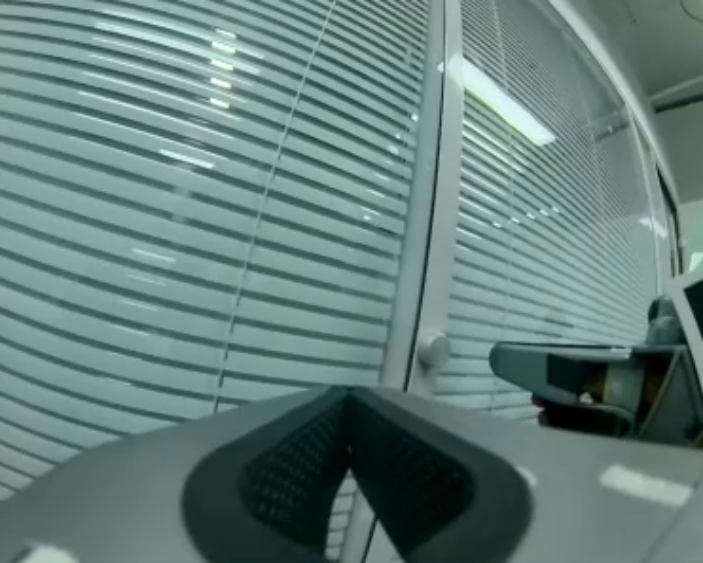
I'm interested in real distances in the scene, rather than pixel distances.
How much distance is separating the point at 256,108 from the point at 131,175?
0.407 ft

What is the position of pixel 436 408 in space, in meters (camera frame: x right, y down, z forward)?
(0.027, 0.041, 0.088)

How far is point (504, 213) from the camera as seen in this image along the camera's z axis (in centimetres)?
35.7

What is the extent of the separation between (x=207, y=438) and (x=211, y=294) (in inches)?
6.65

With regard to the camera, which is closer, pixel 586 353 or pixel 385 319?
pixel 586 353

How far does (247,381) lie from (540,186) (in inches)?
19.36

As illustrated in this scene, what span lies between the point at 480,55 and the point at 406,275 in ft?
1.319

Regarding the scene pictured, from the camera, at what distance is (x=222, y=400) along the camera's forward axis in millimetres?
213

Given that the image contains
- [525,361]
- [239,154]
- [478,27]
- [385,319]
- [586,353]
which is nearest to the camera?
[586,353]

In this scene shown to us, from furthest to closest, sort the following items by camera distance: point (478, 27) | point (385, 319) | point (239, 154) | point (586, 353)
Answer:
point (478, 27) > point (385, 319) > point (239, 154) > point (586, 353)

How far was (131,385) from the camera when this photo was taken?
0.182 metres

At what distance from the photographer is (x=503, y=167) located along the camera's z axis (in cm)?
36.2

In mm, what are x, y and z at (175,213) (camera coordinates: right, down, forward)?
(-139, -52, 200)

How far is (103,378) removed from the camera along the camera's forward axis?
172mm

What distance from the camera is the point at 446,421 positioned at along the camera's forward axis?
78 millimetres

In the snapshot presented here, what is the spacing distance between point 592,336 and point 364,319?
1.644ft

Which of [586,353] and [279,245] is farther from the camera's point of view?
[279,245]

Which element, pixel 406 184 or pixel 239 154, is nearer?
pixel 239 154

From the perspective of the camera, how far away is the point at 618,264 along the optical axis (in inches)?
21.30

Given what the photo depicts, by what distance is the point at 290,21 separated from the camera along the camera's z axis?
238mm

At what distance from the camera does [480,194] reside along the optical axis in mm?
338

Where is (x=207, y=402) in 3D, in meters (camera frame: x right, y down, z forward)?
(-0.113, 0.098, 0.208)

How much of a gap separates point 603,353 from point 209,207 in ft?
0.931
